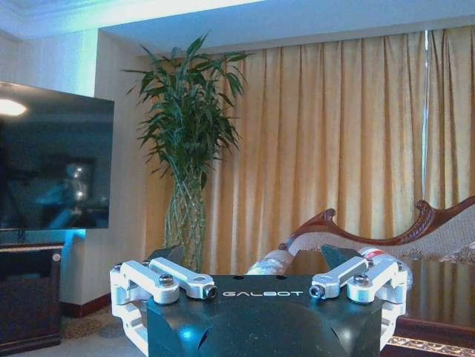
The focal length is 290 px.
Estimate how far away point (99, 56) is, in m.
2.342
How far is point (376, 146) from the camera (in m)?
2.403
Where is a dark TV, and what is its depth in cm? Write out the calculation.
Position in the image: (55, 145)
Edges: (56, 91), (56, 228)
Size in the image = 228 − 91 = 137 px
True size ≈ 92.6 cm
Depth = focal length × true size ÷ size in the image = 290 × 92.6 ÷ 137 = 196.0 cm
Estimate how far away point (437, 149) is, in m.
2.266
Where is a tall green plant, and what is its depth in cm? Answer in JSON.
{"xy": [187, 129], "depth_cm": 204.2}
